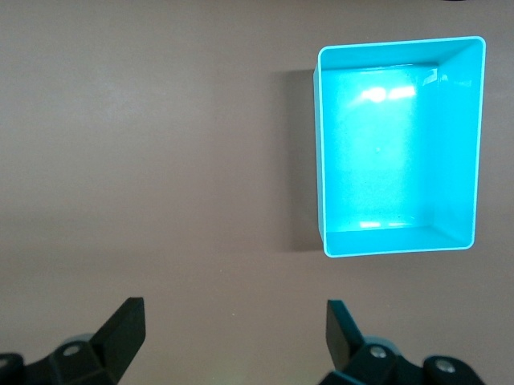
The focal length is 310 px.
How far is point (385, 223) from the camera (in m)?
0.598
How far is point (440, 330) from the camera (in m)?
0.636
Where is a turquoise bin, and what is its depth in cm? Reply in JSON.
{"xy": [398, 103], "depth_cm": 55.9}
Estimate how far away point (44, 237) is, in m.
0.603
